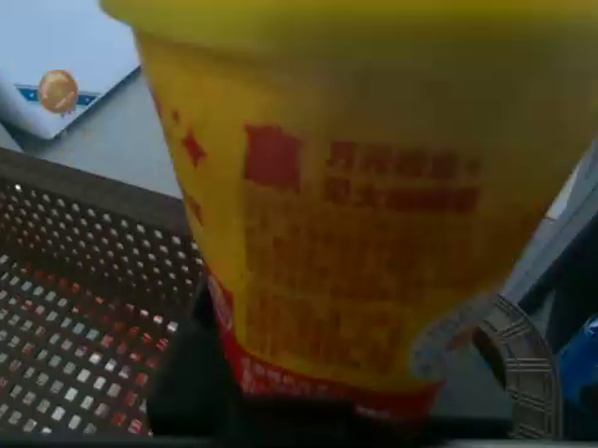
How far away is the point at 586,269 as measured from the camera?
49.5cm

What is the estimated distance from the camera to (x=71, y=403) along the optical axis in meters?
0.207

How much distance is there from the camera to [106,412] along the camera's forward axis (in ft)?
0.668

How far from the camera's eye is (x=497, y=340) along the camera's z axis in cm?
15.7

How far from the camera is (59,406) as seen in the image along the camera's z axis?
0.674ft

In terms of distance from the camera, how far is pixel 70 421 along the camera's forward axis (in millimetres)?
200

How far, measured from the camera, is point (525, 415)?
14.6 cm

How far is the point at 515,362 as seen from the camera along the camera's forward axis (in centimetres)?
15.3

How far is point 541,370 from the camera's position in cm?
15.2
